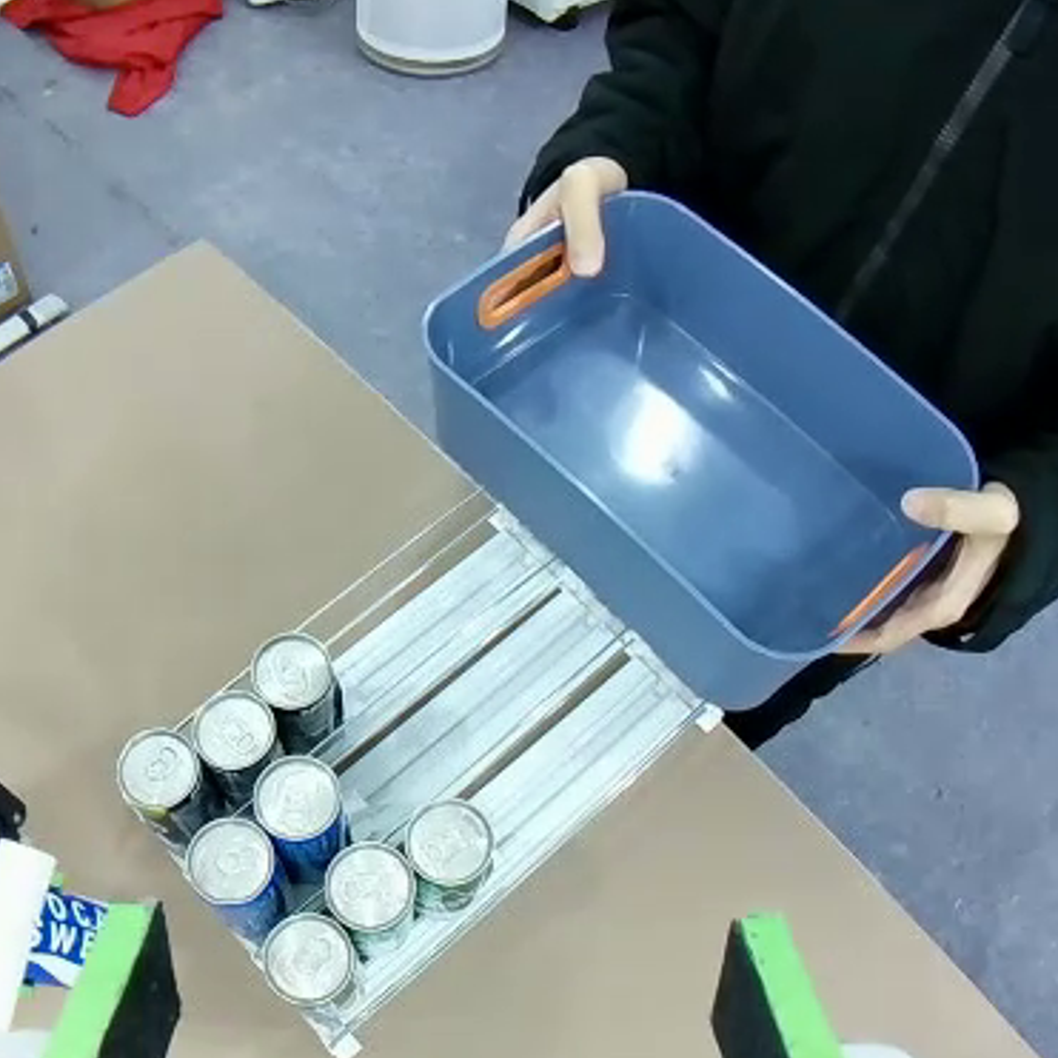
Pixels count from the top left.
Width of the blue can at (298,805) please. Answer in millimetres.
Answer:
45
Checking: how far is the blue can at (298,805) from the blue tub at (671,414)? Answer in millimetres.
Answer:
339
